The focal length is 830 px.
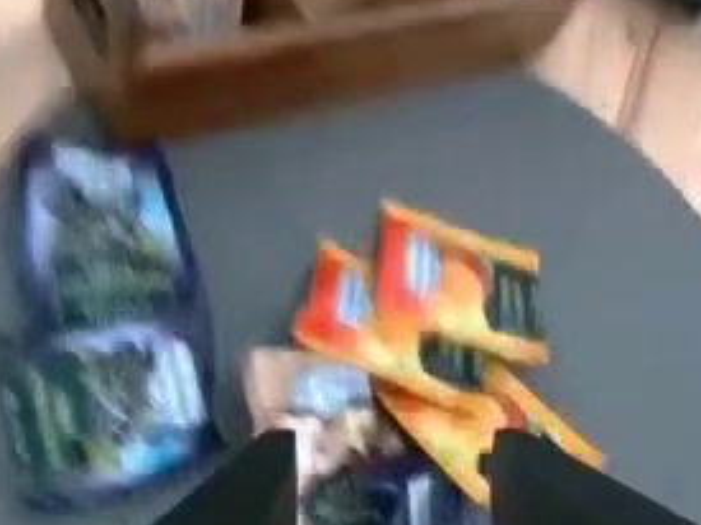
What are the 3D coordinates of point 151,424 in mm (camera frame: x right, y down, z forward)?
(-67, 54, 272)

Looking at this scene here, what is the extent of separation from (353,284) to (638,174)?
0.19 metres

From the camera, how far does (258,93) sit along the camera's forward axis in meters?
0.35

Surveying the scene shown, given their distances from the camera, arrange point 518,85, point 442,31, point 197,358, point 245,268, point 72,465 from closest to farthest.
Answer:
point 72,465 → point 197,358 → point 245,268 → point 442,31 → point 518,85

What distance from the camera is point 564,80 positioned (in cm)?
45.6

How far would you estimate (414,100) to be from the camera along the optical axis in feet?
1.33

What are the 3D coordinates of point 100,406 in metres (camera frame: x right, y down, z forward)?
(-0.085, 0.049, 0.273)

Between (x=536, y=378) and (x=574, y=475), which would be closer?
(x=574, y=475)

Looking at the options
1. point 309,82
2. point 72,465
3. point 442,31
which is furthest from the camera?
point 442,31

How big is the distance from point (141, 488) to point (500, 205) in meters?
0.21

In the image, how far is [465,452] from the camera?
0.29m

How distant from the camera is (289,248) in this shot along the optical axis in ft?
1.11

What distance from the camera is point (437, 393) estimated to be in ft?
0.99

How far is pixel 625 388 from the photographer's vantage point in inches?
14.39

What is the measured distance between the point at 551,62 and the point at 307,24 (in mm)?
177

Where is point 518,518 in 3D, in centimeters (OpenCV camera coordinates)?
(1.9, 2.9, 9.3)

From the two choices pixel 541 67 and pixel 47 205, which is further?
pixel 541 67

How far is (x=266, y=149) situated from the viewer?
1.180 feet

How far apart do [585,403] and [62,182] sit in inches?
9.08

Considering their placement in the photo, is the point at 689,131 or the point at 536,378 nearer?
the point at 536,378

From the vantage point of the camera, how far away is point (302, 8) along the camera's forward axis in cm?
33.8

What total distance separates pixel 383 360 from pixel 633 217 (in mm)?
185
